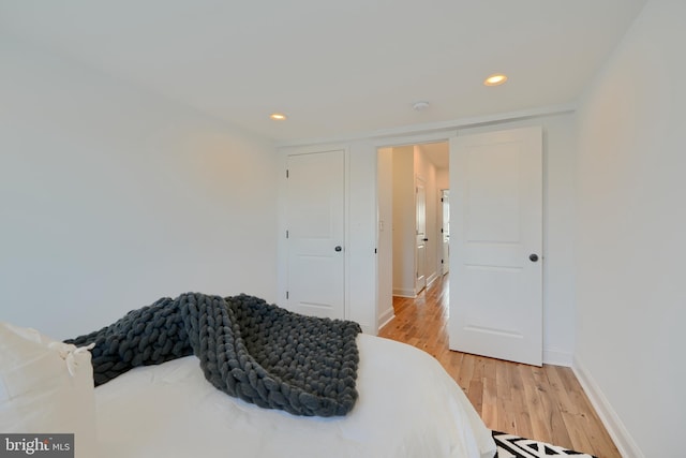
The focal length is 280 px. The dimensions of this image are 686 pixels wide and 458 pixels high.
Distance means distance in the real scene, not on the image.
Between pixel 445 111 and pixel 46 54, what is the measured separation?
2661 mm

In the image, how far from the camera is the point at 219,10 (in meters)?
1.30

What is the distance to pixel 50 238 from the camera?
1.61 meters

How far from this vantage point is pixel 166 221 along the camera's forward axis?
7.30 ft

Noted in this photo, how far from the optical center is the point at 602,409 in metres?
1.71

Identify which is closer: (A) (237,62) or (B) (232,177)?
(A) (237,62)

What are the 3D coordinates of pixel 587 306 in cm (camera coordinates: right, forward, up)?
(175, 203, -55)

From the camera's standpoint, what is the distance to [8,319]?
4.77ft

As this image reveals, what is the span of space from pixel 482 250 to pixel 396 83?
1.61m

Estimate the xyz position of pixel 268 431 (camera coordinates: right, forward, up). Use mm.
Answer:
(-179, 684, -487)

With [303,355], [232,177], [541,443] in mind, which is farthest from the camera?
[232,177]

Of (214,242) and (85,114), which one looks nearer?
(85,114)

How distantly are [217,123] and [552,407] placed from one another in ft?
11.1

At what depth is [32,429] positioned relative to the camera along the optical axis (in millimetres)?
488

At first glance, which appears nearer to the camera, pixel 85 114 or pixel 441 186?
pixel 85 114

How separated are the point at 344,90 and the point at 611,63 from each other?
1590mm

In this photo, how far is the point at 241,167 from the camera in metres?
2.94

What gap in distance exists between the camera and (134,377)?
3.04ft

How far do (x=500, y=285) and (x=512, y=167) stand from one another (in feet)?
3.38

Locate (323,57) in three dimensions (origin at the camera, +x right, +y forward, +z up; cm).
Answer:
(-12, 166, 100)

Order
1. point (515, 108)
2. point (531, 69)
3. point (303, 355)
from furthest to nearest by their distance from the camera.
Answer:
1. point (515, 108)
2. point (531, 69)
3. point (303, 355)

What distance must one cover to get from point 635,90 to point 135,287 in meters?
3.15

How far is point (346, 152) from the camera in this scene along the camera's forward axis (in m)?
3.12
